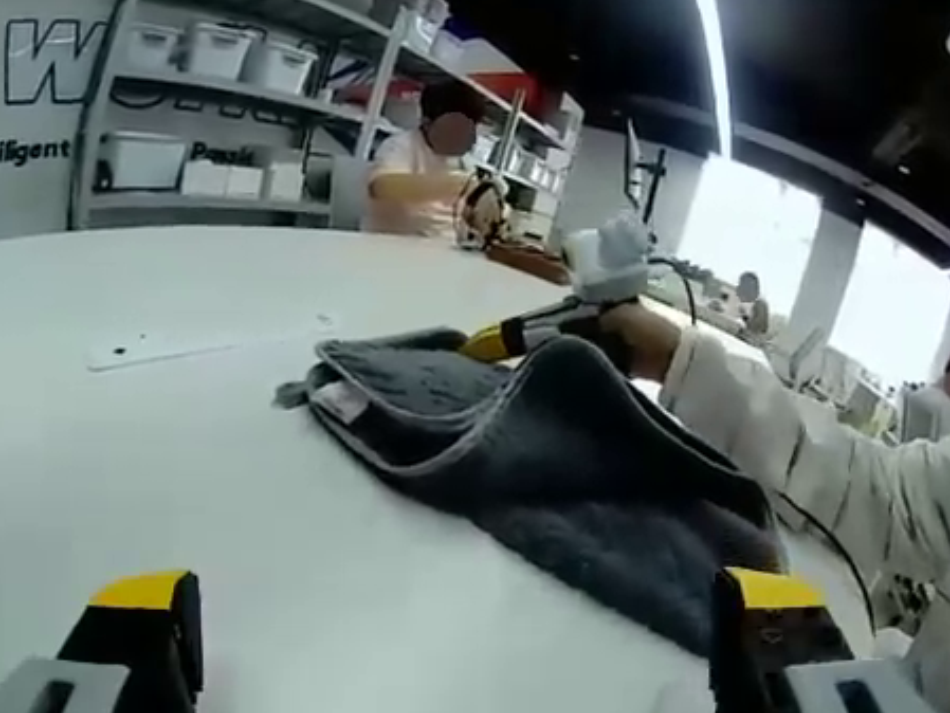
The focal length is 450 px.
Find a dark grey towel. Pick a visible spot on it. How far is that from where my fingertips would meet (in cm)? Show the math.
Where the fingertips would meet: at (443, 553), depth ~ 12.4 cm
Dark grey towel: at (551, 453), depth ~ 24.6 cm
Ahead = object depth - fingertip depth = 24.6 - 12.4 = 12.2 cm
Right of the fingertips ~ 5.9 cm
Down from the fingertips ~ -0.9 cm
Distance = sqrt(ahead**2 + right**2 + down**2) = sqrt(12.2**2 + 5.9**2 + (-0.9)**2) = 13.6 cm
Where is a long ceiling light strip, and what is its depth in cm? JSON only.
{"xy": [724, 136], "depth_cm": 381.5}
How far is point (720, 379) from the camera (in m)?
0.339
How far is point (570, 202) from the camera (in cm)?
543.3
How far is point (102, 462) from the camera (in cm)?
18.3
